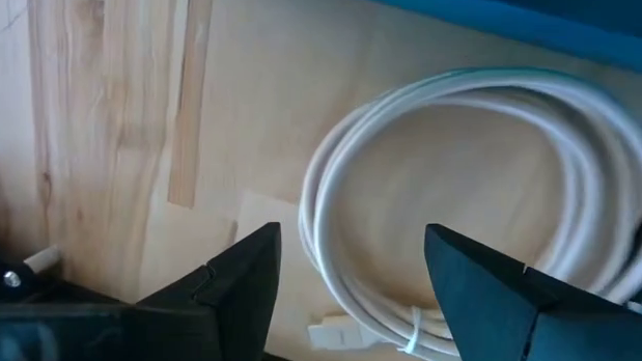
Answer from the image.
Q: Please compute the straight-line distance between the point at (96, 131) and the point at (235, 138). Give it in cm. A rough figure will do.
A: 9
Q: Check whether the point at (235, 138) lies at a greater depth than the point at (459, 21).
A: yes
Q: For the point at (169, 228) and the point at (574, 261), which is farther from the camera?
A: point at (169, 228)
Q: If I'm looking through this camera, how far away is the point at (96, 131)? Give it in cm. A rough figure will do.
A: 19
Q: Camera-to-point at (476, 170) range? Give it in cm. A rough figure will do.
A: 17
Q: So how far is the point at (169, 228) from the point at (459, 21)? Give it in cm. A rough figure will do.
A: 19
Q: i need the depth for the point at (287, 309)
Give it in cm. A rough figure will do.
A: 22
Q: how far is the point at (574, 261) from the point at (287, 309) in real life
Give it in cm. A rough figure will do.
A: 16
